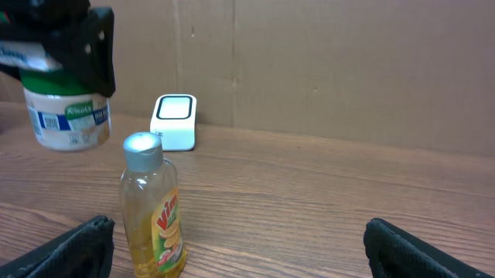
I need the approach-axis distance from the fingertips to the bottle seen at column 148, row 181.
Around 0.107 m to go.
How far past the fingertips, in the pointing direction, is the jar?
Looks like 0.134 m.
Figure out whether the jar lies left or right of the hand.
Looks like left.
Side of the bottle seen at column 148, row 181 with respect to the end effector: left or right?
Left, no doubt.
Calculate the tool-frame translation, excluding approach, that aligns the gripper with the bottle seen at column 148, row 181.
You'd move 0.083 m to the left and 0.051 m down.
